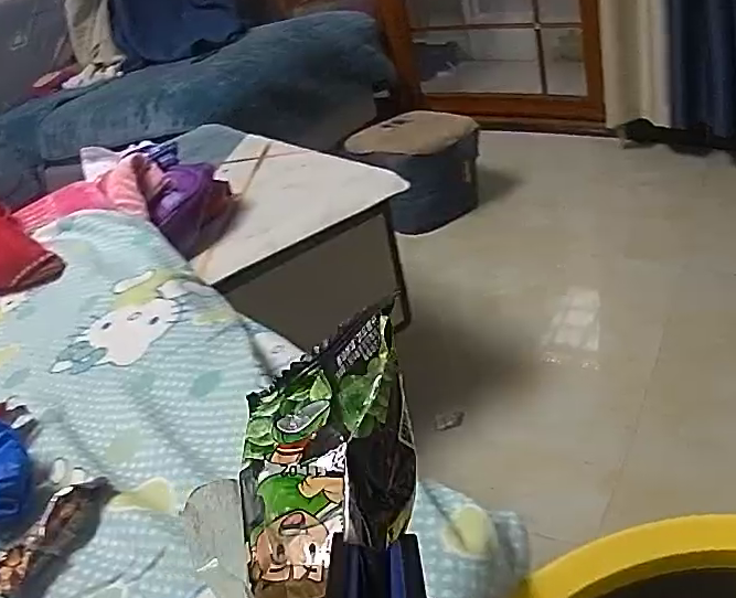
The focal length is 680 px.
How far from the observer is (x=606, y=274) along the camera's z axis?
141.3 cm

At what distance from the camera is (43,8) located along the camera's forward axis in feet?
9.029

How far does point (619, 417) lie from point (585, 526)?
0.766ft

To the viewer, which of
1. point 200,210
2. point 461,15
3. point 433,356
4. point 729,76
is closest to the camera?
point 200,210

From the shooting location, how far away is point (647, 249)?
1.469 m

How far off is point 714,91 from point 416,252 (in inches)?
38.71

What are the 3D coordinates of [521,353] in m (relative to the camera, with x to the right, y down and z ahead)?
(0.285, 0.098, 1.234)

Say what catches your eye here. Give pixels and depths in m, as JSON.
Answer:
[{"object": "green wrapper", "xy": [336, 459], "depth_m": 0.126}]

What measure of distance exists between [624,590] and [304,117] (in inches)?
74.81

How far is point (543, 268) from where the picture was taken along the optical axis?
4.842 feet

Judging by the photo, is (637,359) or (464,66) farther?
(464,66)

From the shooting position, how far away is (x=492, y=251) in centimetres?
158.0

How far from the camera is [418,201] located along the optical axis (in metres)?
1.673

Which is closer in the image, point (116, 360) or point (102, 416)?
point (102, 416)

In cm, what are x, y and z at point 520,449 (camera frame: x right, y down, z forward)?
(24.1, 23.4, 103.2)

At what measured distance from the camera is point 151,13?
2.368m

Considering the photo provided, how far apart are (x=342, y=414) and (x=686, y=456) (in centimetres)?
97.9

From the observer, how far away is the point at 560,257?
1.500 meters
